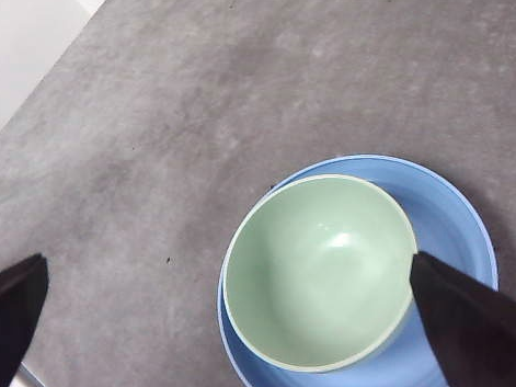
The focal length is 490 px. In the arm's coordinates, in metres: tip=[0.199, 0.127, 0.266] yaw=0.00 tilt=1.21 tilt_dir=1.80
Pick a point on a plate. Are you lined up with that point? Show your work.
Plate: at (449, 216)
Where the gripper would land if lowered vertically: below the picture
Gap right in the picture ≈ 0.043 m
Gap up in the picture ≈ 0.144 m
Picture right, in the arm's axes = (cos(yaw), sin(yaw)) = (cos(0.00), sin(0.00)) = (1.000, 0.000)
Picture up, in the arm's axes = (-sin(yaw), cos(yaw)) = (0.000, 1.000)
Move = gap right * picture right + gap up * picture up = 0.043 * (1.000, 0.000) + 0.144 * (0.000, 1.000) = (0.043, 0.144) m
New position = tip + move = (0.199, 0.127) + (0.043, 0.144) = (0.242, 0.271) m
Distance to move = sqrt(0.043^2 + 0.144^2) = 0.150 m
Lined up (within 0.02 m)? 0.150 >= 0.02, so no
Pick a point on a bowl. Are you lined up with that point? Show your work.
Bowl: at (319, 271)
Where the gripper would land if lowered vertically: below the picture
Gap right in the picture ≈ -0.057 m
Gap up in the picture ≈ 0.131 m
Picture right, in the arm's axes = (cos(yaw), sin(yaw)) = (cos(0.00), sin(0.00)) = (1.000, 0.000)
Picture up, in the arm's axes = (-sin(yaw), cos(yaw)) = (0.000, 1.000)
Move = gap right * picture right + gap up * picture up = -0.057 * (1.000, 0.000) + 0.131 * (0.000, 1.000) = (-0.057, 0.131) m
New position = tip + move = (0.199, 0.127) + (-0.057, 0.131) = (0.142, 0.258) m
Distance to move = sqrt((-0.057)^2 + 0.131^2) = 0.143 m
Lined up (within 0.02 m)? 0.143 >= 0.02, so no
